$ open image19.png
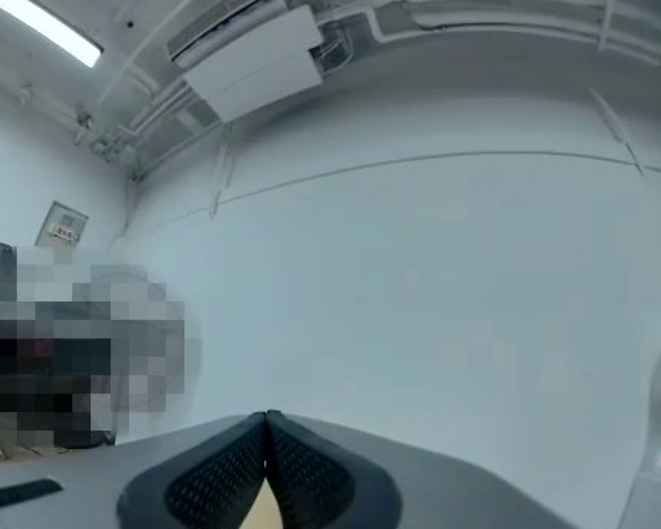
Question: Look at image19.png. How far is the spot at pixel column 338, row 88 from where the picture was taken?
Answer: ~161 centimeters

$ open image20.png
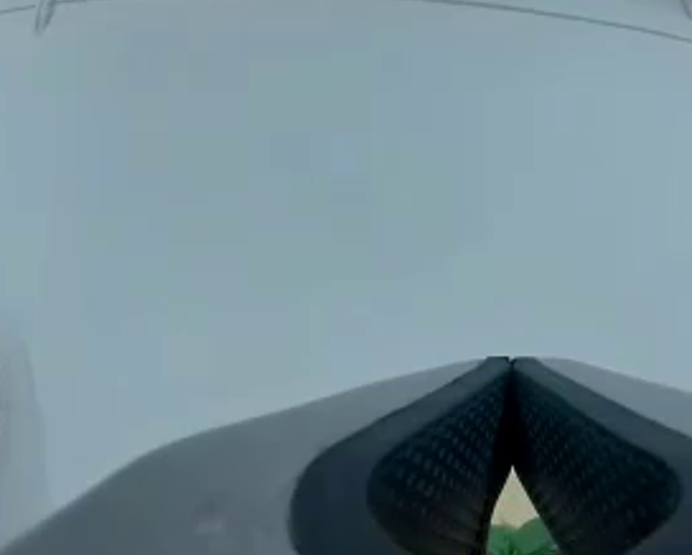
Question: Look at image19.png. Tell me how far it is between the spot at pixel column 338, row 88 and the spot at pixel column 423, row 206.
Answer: ~127 centimeters

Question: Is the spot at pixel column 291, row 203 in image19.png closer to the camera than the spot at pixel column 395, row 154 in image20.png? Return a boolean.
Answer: False

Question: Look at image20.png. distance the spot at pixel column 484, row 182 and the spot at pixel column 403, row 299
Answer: ~36 centimeters

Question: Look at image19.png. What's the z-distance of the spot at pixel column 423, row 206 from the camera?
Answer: ~100 centimeters

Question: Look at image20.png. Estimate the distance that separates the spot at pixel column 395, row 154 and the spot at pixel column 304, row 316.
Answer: ~44 centimeters

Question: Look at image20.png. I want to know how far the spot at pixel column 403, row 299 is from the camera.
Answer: ~89 centimeters

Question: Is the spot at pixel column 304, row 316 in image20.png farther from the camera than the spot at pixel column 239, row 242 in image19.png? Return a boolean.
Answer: False

